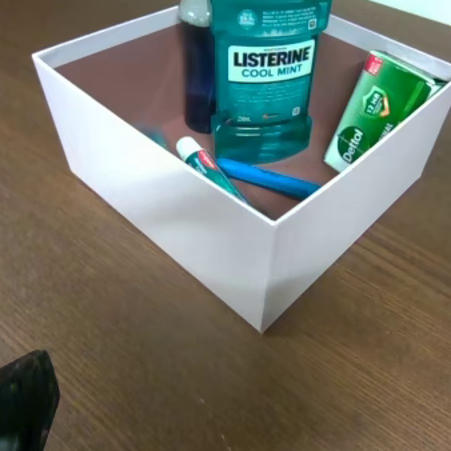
How far are the gripper fingertips from the teal bottle seen at column 270, row 11, in centimetres? A rough figure will do.

22cm

Advance the TCP 6.3cm along its approach direction: would it remain short of the box seen at column 255, row 252? (yes/no)

yes

